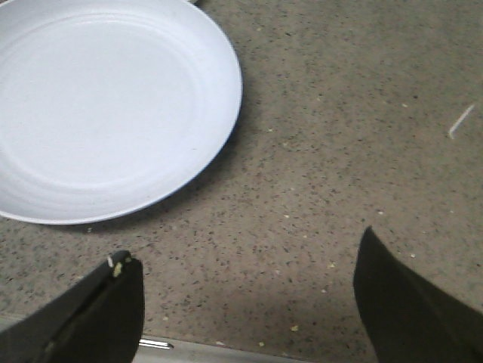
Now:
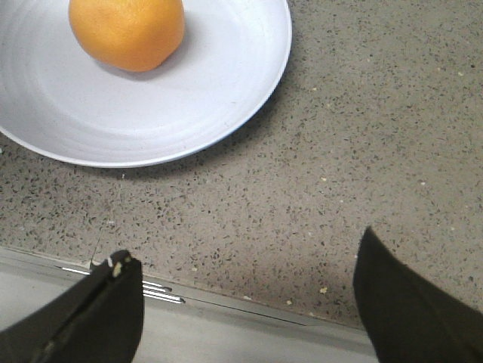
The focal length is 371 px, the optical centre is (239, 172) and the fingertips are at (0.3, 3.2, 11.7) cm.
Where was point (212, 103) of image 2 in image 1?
[174, 151]
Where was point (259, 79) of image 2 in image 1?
[217, 125]
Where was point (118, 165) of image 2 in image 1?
[84, 221]
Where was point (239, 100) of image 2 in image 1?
[199, 146]
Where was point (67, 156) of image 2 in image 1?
[31, 216]
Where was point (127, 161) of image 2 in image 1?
[92, 215]
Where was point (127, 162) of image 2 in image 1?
[92, 217]
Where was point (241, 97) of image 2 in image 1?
[201, 143]
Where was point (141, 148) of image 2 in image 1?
[105, 201]
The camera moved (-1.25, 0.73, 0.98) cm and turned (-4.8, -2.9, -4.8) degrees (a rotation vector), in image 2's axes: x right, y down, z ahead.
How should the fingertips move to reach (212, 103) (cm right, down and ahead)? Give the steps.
Same point in image 1: (174, 151)
Lens distortion: small
With the camera's turn undone = (174, 151) rotated by (4.8, 2.9, 4.8) degrees = (196, 115)
Parallax in x = 196 - 212 = -16 px
Pixels from centre = 196 - 239 = -43 px
Depth = (focal length * move right - pixels from centre * move ahead) / parallax = (371 * (-1.25) - (-43) * 0.98) / (-16) = (-463.75 - (-42.14)) / (-16) = -421.61 / (-16) = 26.4 cm
Right of the camera = (x - centre x) * depth / focal length = (212 - 239) * 26.4 / 371 = -1.9 cm
Down from the camera = (y - centre y) * depth / focal length = (103 - 172) * 26.4 / 371 = -4.9 cm
Offset = (right, down, depth) - fingertips = (-1.9, -4.9, 26.4) - (0.3, 3.2, 11.7) = (-2.2, -8.1, 14.7) cm
Is that point where the fingertips would close? no
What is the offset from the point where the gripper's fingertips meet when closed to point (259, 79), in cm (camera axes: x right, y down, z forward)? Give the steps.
Same point in image 1: (217, 125)
Lens distortion: small
With the camera's turn undone = (217, 125) rotated by (4.8, 2.9, 4.8) degrees = (241, 92)
Parallax in x = 241 - 259 = -18 px
Pixels from centre = 241 - 239 = 2 px
Depth = (focal length * move right - pixels from centre * move ahead) / parallax = (371 * (-1.25) - 2 * 0.98) / (-18) = (-463.75 - 1.96) / (-18) = -465.71 / (-18) = 25.9 cm
Right of the camera = (x - centre x) * depth / focal length = (259 - 239) * 25.9 / 371 = 1.4 cm
Down from the camera = (y - centre y) * depth / focal length = (79 - 172) * 25.9 / 371 = -6.5 cm
Offset = (right, down, depth) - fingertips = (1.4, -6.5, 25.9) - (0.3, 3.2, 11.7) = (1.1, -9.7, 14.2) cm
Is that point where the fingertips would close? no
